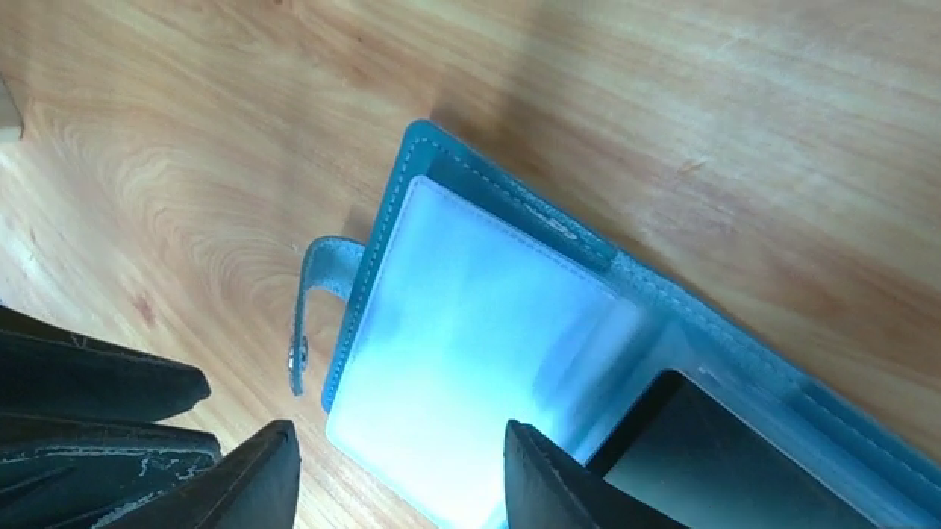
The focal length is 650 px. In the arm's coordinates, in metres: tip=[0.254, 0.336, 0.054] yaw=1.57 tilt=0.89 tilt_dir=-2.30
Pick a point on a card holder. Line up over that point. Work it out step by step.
Card holder: at (515, 323)
Going straight down, the gripper lands at: (450, 401)
Gap right in the picture ≈ 0.019 m
Gap up in the picture ≈ 0.025 m
Picture right, in the arm's axes = (cos(yaw), sin(yaw)) = (cos(1.57), sin(1.57)) = (0.001, 1.000)
Picture up, in the arm's axes = (-sin(yaw), cos(yaw)) = (-1.000, 0.001)
Move = gap right · picture right + gap up · picture up = 0.019 · (0.001, 1.000) + 0.025 · (-1.000, 0.001) = (-0.025, 0.019) m
Goal = tip + move = (0.254, 0.336) + (-0.025, 0.019) = (0.229, 0.355) m
Distance to move = √((-0.025)² + 0.019²) = 0.031 m
Lined up already (within 0.02 m)? 0.031 ≥ 0.02, so no
